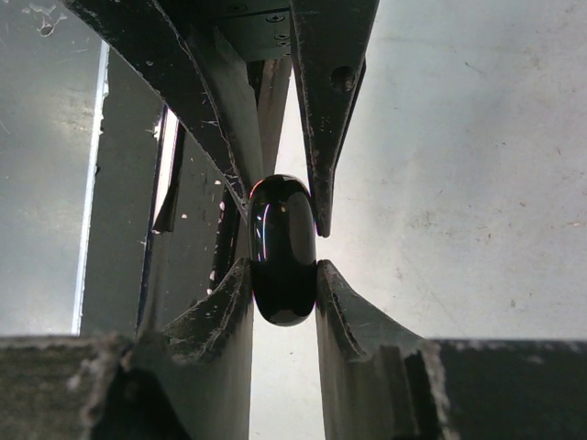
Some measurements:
What is the distance between the camera and the spot at (133, 292)?
32.0 cm
Work out how far the spot at (114, 318) is from the camera's viewpoint.
32.7 cm
Can you tell how far the spot at (237, 308) is from the camera?
9.7 cm
What's the camera's distance to the spot at (465, 77)?
24.0 cm
What depth does the camera see the spot at (494, 47) at?
23.4 cm
How far is the spot at (237, 308) away from the spot at (423, 126)?
19.7 cm
Could you estimate how far the spot at (509, 148) is from the camera?
23.6 cm
Find the depth of the spot at (423, 126).
24.9 cm
